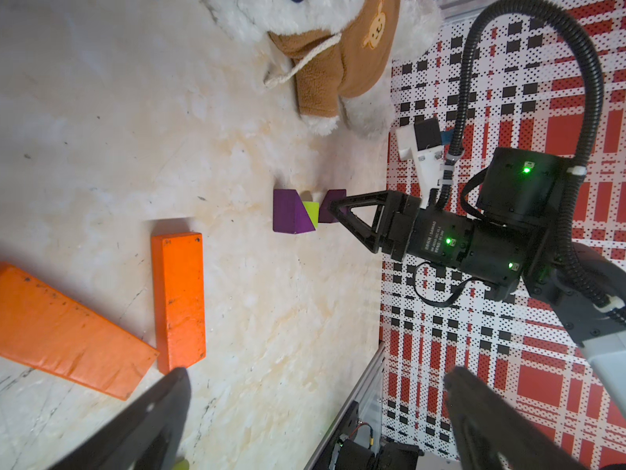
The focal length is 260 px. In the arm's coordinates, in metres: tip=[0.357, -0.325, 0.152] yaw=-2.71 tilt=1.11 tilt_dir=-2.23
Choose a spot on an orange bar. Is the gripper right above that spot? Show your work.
Orange bar: pixel (12, 317)
Going straight down, the gripper lands at: (122, 316)
Gap right in the image ~ -0.048 m
Gap up in the image ~ 0.015 m
Image right, in the arm's axes = (cos(yaw), sin(yaw)) = (cos(-2.71), sin(-2.71)) = (-0.908, -0.418)
Image up, in the arm's axes = (-sin(yaw), cos(yaw)) = (0.418, -0.908)
Move = gap right * image right + gap up * image up = -0.048 * (-0.908, -0.418) + 0.015 * (0.418, -0.908) = (0.050, 0.006) m
Target = tip + move = (0.357, -0.325) + (0.050, 0.006) = (0.407, -0.319) m
Distance to move = sqrt(0.050**2 + 0.006**2) = 0.050 m
Lined up (within 0.02 m)? 0.050 >= 0.02, so no
